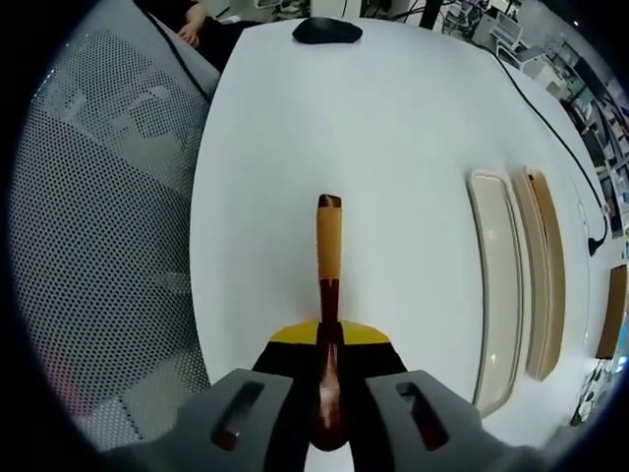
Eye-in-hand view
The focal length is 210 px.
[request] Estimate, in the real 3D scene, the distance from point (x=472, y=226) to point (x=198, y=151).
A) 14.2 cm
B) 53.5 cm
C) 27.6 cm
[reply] C
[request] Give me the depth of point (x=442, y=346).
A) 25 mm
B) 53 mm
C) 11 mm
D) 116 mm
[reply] D
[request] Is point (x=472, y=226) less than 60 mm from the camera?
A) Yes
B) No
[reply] B
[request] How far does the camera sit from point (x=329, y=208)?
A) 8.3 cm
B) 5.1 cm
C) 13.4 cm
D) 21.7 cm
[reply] C
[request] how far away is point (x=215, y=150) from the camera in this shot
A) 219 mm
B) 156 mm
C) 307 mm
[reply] B
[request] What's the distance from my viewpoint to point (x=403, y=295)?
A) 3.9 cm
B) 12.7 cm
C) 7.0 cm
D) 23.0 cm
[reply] B
